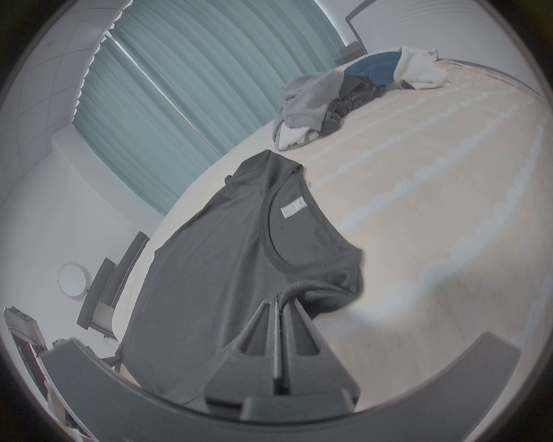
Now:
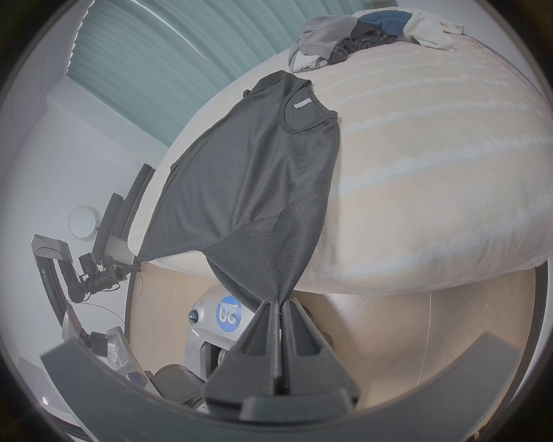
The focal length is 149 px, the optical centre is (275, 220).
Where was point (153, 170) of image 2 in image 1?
[147, 239]
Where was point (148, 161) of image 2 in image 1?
[143, 229]
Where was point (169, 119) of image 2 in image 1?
[165, 189]
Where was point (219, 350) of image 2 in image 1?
out of view
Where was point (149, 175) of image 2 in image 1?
[143, 243]
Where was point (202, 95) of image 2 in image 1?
[196, 168]
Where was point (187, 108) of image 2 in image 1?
[182, 179]
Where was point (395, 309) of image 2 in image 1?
out of view
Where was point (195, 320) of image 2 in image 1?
out of view
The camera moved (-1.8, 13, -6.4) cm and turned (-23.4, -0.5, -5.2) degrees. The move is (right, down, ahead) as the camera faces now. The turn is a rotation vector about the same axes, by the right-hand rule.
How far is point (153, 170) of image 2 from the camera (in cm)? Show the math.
In image 1: (147, 239)
Lens distortion: too large to triangulate
Depth ~ 189.1 cm
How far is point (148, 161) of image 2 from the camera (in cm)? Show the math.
In image 1: (143, 229)
Lens distortion: too large to triangulate
Depth ~ 182.0 cm
